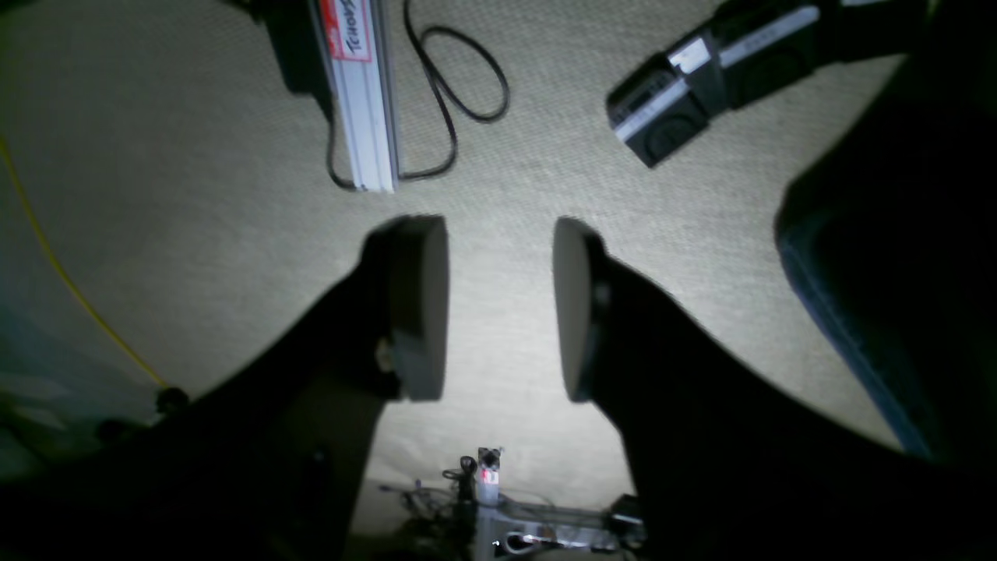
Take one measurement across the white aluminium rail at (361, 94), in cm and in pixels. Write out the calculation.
Actual span: about 8.0 cm
Edges: (333, 99), (391, 89)
Apparent span = sqrt((391 - 333)^2 + (99 - 89)^2) = 59 px
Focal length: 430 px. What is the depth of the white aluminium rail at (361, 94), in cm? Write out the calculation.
Distance from the camera = focal length * actual span / apparent span = 430 * 8.0 / 59 = 58.3 cm
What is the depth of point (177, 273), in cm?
96.6
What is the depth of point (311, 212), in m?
0.827
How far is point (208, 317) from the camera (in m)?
1.050
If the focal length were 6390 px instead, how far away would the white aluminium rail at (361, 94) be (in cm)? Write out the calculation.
Distance from the camera = focal length * actual span / apparent span = 6390 * 8.0 / 59 = 866.4 cm
